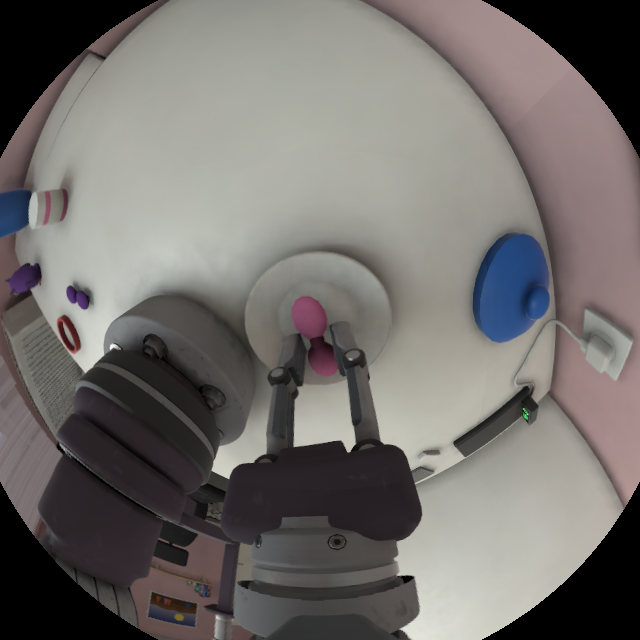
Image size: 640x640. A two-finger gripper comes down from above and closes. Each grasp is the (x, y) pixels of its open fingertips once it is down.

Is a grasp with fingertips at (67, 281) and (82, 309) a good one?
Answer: Yes

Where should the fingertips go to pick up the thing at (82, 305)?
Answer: [[82, 271], [88, 320]]

